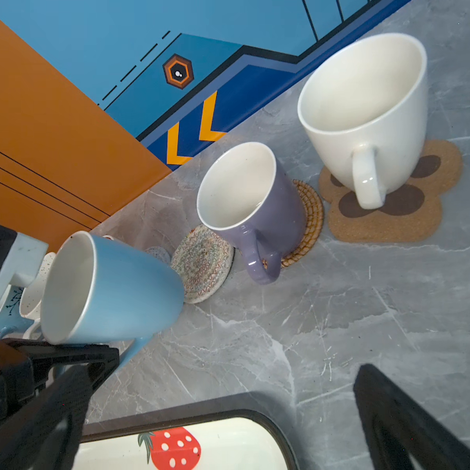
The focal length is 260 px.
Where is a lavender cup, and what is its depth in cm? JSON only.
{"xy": [264, 232], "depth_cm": 22.6}
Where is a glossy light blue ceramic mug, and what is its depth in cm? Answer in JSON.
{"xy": [112, 292], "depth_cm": 20.0}
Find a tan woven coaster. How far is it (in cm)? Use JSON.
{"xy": [407, 219], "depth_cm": 22.3}
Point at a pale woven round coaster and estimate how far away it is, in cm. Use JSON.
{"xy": [204, 253], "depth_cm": 35.1}
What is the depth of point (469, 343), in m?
0.176
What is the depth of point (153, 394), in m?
0.310
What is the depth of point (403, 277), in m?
0.213
